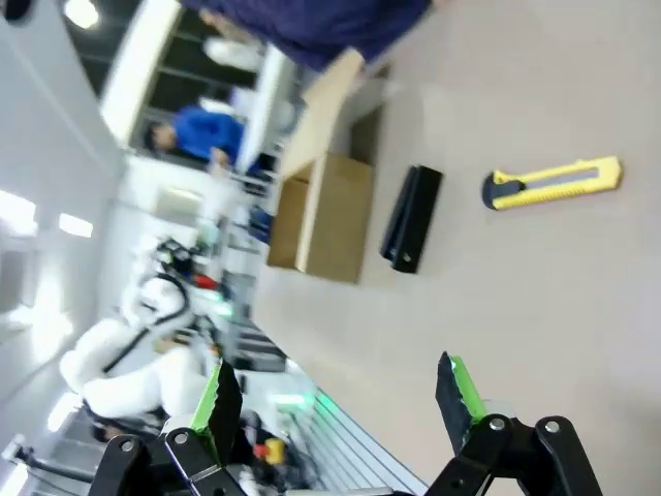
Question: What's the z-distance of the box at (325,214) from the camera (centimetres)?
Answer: 54

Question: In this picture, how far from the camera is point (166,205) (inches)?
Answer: 227

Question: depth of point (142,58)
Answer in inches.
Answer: 207

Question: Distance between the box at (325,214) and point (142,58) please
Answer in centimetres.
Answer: 662

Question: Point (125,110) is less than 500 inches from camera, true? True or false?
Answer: True

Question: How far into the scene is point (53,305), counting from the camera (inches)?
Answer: 131

